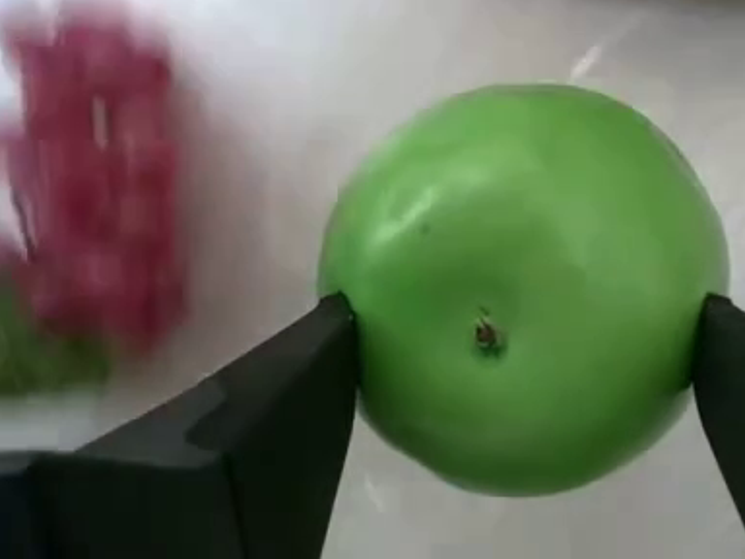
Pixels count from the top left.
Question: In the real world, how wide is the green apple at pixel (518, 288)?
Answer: 6.4 cm.

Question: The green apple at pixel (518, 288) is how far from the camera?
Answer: 9.3 cm.

